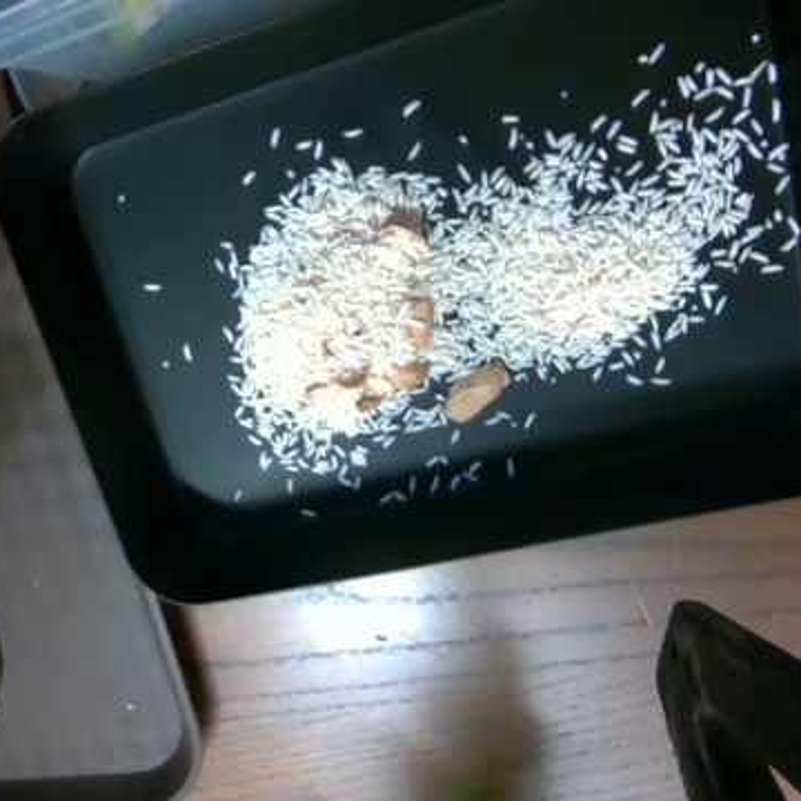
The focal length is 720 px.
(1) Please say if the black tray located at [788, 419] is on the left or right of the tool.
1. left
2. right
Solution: 2
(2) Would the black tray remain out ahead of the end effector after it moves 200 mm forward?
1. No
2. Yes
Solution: 1
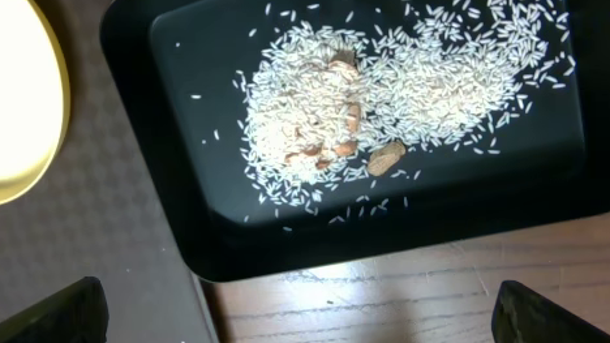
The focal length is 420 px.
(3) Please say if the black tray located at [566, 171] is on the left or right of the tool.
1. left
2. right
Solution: 2
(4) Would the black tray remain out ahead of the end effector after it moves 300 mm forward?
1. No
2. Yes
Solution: 1
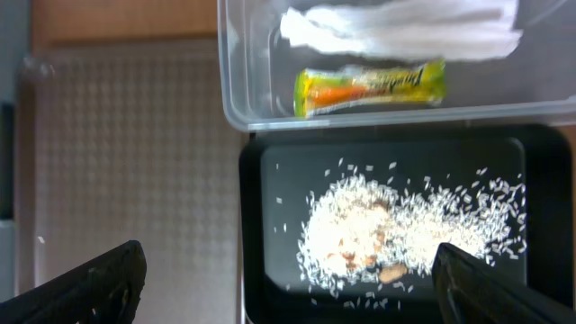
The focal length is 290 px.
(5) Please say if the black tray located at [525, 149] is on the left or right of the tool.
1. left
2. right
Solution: 2
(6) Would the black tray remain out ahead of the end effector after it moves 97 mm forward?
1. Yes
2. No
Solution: 1
